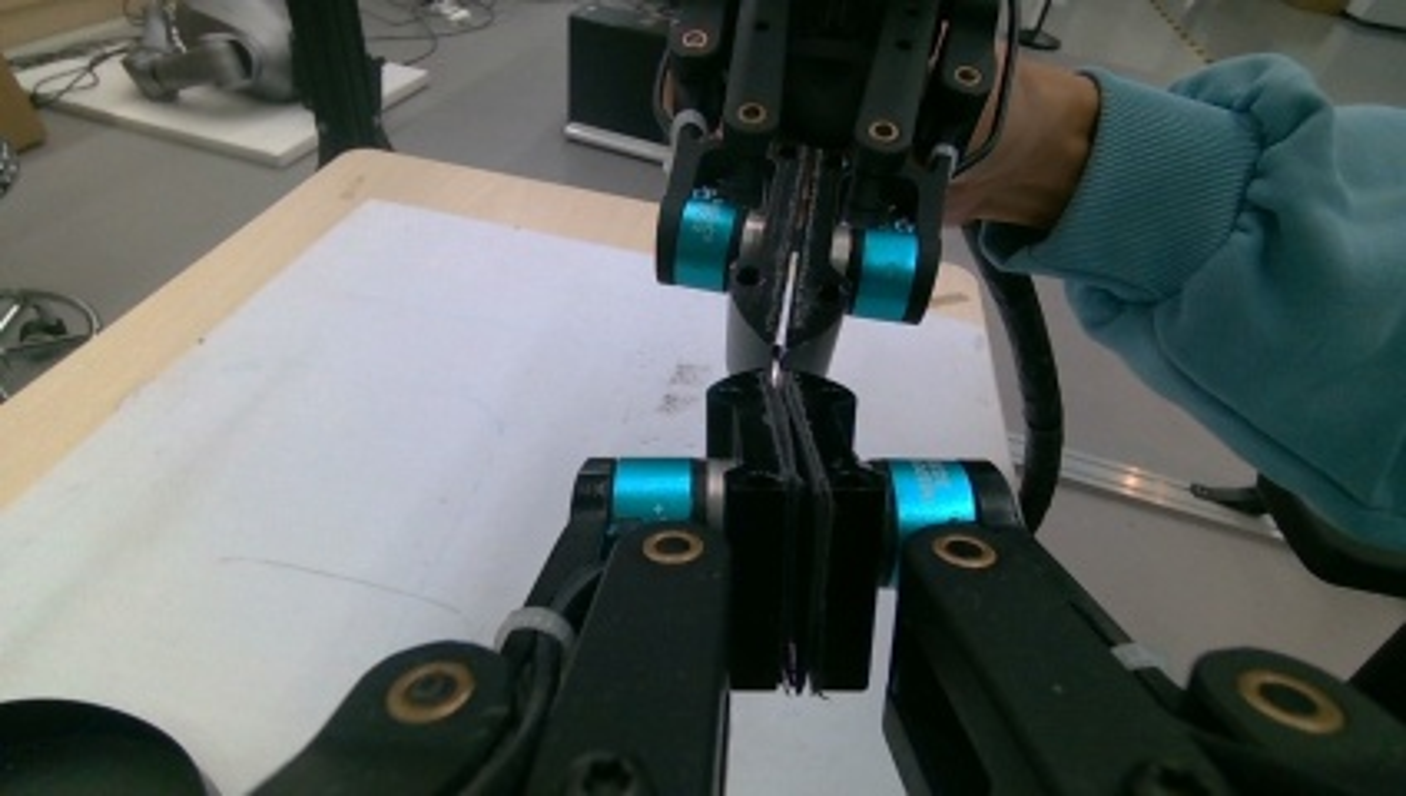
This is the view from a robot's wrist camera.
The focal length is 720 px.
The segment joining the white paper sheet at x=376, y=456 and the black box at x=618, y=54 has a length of 1.904 m.
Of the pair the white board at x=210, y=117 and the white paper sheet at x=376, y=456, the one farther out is the white board.
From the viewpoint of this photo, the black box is 2.013 m away.
